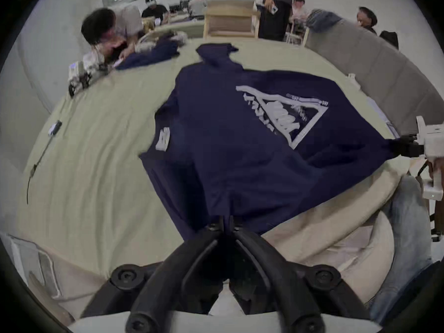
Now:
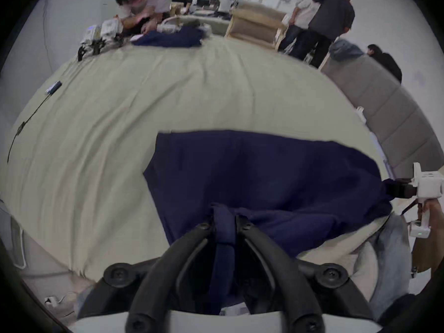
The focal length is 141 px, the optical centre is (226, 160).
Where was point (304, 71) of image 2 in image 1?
[287, 51]
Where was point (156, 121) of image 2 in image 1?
[152, 135]
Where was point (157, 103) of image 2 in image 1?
[151, 119]
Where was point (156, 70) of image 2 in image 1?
[143, 88]
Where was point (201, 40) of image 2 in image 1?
[179, 49]
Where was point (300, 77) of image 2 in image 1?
[284, 58]
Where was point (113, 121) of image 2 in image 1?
[116, 144]
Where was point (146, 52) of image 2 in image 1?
[131, 74]
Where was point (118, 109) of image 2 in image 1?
[118, 133]
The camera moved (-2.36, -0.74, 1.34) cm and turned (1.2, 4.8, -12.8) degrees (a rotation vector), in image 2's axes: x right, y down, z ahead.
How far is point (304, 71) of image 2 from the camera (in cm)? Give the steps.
Same point in image 1: (287, 51)
Lens distortion: too large to triangulate
Depth ≈ 63.1 cm
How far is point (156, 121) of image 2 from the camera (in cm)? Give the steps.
Same point in image 1: (152, 135)
Lens distortion: too large to triangulate
Depth ≈ 21.6 cm
